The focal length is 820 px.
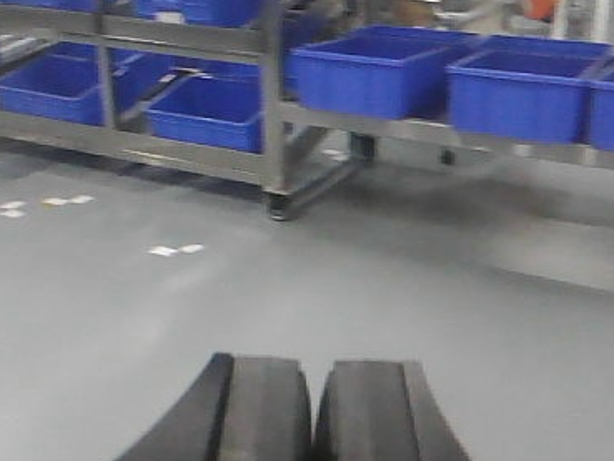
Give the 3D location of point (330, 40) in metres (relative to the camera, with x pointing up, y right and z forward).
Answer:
(0.657, 0.081, 2.847)

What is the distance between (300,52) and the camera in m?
2.420

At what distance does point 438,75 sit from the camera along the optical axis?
247.3 centimetres

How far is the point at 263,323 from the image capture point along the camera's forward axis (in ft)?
6.752

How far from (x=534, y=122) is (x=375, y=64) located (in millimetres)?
472

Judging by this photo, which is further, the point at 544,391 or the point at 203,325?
the point at 203,325

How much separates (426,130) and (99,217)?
1120 millimetres

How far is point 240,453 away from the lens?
9.5 cm

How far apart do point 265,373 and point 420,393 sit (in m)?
0.021

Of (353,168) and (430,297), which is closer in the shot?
(430,297)

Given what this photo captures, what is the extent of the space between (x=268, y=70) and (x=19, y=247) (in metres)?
0.931

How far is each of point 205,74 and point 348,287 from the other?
1241 mm

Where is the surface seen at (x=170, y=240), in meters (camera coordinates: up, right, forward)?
(-0.031, -0.419, 2.528)

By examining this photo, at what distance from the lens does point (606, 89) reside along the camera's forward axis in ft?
6.658

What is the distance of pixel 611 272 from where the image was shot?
231.2 cm

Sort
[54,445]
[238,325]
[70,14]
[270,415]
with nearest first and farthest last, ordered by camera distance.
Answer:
[270,415]
[54,445]
[238,325]
[70,14]

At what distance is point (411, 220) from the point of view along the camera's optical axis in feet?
8.741

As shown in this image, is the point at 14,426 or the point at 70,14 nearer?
the point at 14,426

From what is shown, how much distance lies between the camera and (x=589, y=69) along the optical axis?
7.323ft

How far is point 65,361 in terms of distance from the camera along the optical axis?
190.0cm

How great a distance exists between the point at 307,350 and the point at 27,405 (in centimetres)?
62.6

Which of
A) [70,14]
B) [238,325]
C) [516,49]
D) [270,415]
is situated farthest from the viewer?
[70,14]

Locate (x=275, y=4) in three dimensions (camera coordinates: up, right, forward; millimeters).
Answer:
(678, -94, 2463)
